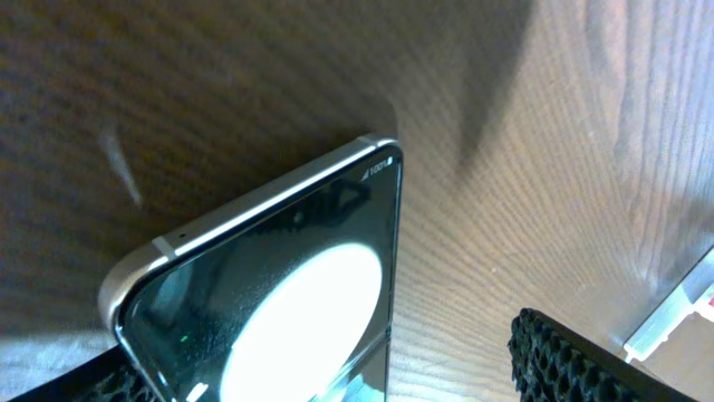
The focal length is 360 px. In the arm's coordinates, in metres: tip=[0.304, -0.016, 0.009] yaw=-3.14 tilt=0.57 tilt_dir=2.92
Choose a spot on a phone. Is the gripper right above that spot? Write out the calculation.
Phone: pixel (247, 303)
Spot straight below the gripper: (333, 298)
Error right in the picture ≈ -0.024 m
Error up in the picture ≈ 0.016 m
Picture right, in the arm's axes = (cos(yaw), sin(yaw)) = (cos(-3.14), sin(-3.14)) = (-1.000, -0.002)
Picture up, in the arm's axes = (-sin(yaw), cos(yaw)) = (0.002, -1.000)
Move = error right × picture right + error up × picture up = -0.024 × (-1.000, -0.002) + 0.016 × (0.002, -1.000) = (0.024, -0.016) m
New position = tip + move = (0.304, -0.016) + (0.024, -0.016) = (0.328, -0.032) m
Distance to move = √(0.024² + (-0.016)²) = 0.029 m
Lined up (within 0.02 m)? 0.029 ≥ 0.02, so no
